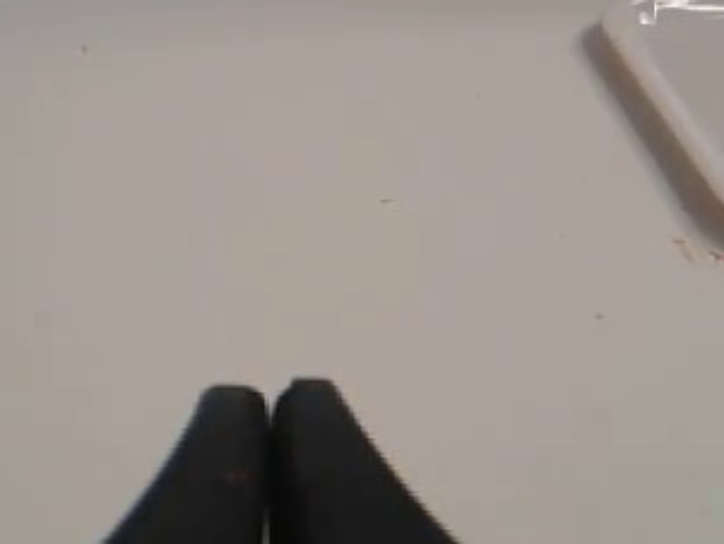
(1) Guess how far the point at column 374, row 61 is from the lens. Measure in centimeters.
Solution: about 53.4 cm
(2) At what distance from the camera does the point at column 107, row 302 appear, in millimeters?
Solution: about 407 mm
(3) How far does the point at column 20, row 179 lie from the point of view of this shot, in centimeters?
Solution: about 46.7 cm
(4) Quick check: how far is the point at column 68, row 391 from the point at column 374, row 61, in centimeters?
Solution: about 23.1 cm
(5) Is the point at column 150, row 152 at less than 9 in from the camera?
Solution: no
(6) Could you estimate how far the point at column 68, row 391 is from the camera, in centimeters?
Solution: about 37.3 cm
